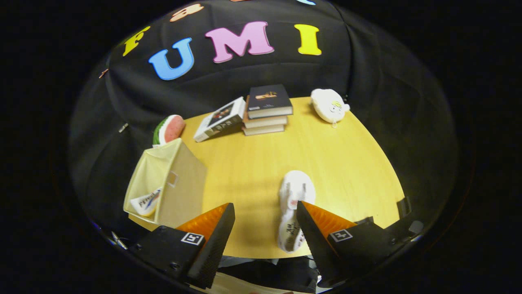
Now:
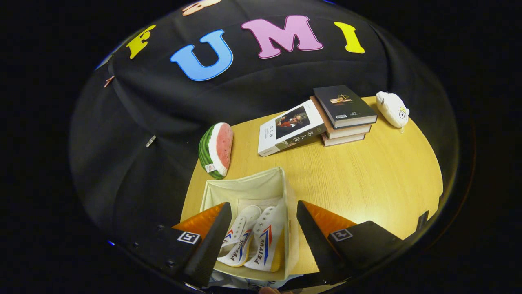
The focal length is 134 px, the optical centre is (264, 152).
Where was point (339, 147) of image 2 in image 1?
[258, 136]
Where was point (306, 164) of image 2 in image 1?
[224, 148]
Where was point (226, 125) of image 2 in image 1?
[179, 117]
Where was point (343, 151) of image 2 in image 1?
[259, 140]
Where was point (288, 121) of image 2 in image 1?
[219, 114]
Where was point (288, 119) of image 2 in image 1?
[220, 112]
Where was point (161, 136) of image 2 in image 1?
[132, 123]
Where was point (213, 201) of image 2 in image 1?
[146, 168]
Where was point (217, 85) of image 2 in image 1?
[179, 84]
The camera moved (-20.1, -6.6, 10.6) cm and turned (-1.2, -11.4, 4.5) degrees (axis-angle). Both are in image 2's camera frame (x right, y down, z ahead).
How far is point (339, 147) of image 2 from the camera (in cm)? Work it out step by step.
Same point in image 1: (258, 136)
Lens distortion: too large to triangulate
Depth ~ 43.5 cm
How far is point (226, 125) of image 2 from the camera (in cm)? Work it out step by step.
Same point in image 1: (179, 117)
Lens distortion: too large to triangulate
Depth ~ 63.0 cm
